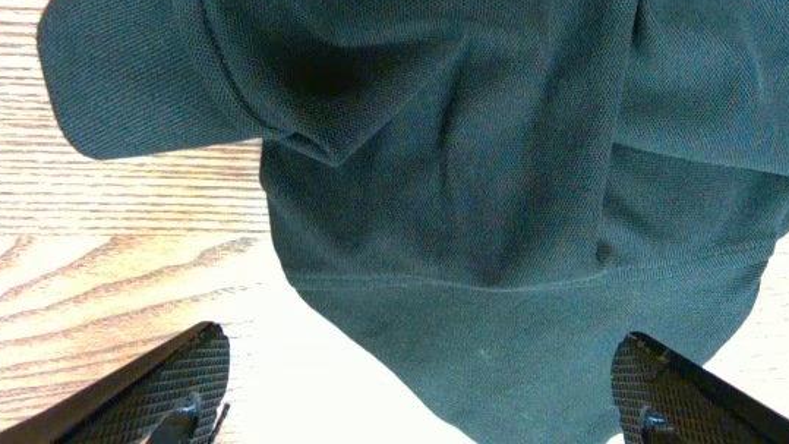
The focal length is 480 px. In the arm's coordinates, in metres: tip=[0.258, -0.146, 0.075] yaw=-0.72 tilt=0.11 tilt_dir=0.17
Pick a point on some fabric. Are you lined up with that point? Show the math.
Fabric: pixel (558, 100)
Going straight down, the gripper lands at: (408, 213)
Error right in the picture ≈ 0.046 m
Error up in the picture ≈ 0.037 m
Picture right, in the arm's axes = (cos(yaw), sin(yaw)) = (cos(-0.72), sin(-0.72)) = (0.752, -0.659)
Picture up, in the arm's axes = (-sin(yaw), cos(yaw)) = (0.659, 0.752)
Move = error right * picture right + error up * picture up = 0.046 * (0.752, -0.659) + 0.037 * (0.659, 0.752) = (0.059, -0.002) m
Goal = tip + move = (0.258, -0.146) + (0.059, -0.002) = (0.317, -0.148) m
Length of the move = sqrt(0.059^2 + (-0.002)^2) = 0.059 m
Lined up (within 0.02 m)? 0.059 >= 0.02, so no
